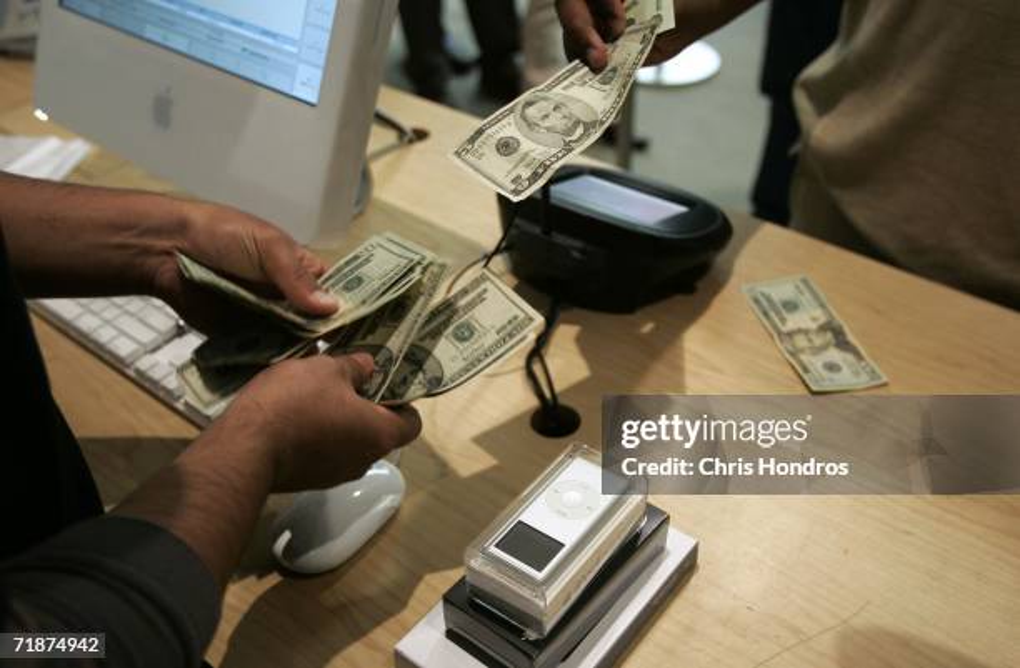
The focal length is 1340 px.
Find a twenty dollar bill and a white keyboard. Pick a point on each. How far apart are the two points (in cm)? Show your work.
Twenty dollar bill: at (812, 335), depth ≈ 98.0 cm
White keyboard: at (132, 340), depth ≈ 98.8 cm
Offset across the image ≈ 50.1 cm
Depth offset = 98.8 - 98.0 = 0.8 cm
Total distance = √(offset across the image² + depth offset²) = √(50.1² + 0.8²) = 50.1 cm
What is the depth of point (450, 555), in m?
0.85
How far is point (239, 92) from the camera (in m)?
1.00
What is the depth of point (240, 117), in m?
1.01
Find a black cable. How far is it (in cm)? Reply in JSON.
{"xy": [540, 358], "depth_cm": 96.3}
